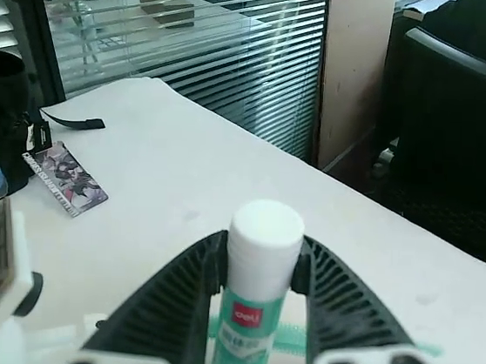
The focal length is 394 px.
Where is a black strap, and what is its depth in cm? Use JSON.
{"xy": [72, 125], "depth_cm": 53.7}
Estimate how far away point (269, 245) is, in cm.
12.0
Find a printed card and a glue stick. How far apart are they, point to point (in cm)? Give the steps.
Printed card: at (63, 177), depth ≈ 42.1 cm
Glue stick: at (262, 259), depth ≈ 12.1 cm
Difference in the image plane ≈ 21.0 cm
Depth difference = 42.1 - 12.1 = 30.0 cm
Total distance = sqrt(difference in the image plane^2 + depth difference^2) = sqrt(21.0^2 + 30.0^2) = 36.6 cm
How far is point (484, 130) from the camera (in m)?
0.60
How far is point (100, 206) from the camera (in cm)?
44.9
